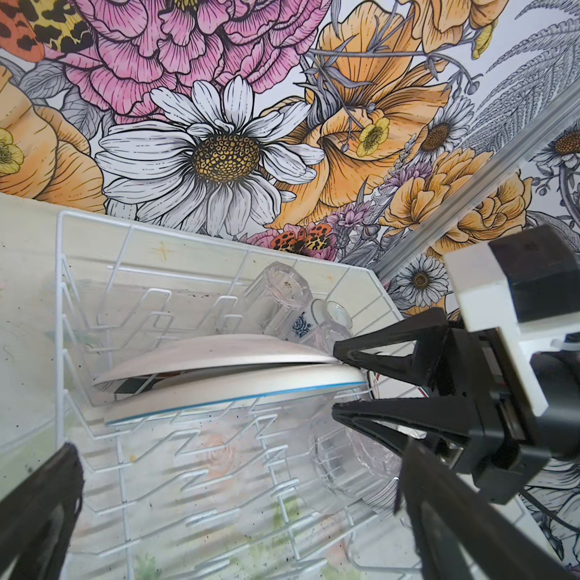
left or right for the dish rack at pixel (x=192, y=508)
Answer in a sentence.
Compared with the jaws, the dish rack at pixel (x=192, y=508) is off to the left.
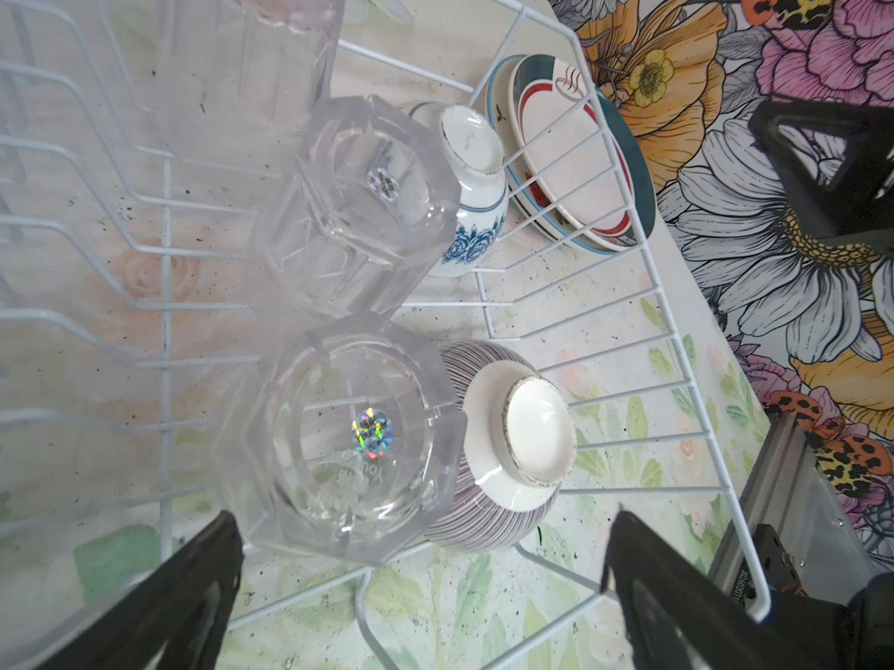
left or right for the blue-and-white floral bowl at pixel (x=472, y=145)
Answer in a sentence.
Compared with the jaws, the blue-and-white floral bowl at pixel (x=472, y=145) is off to the right.
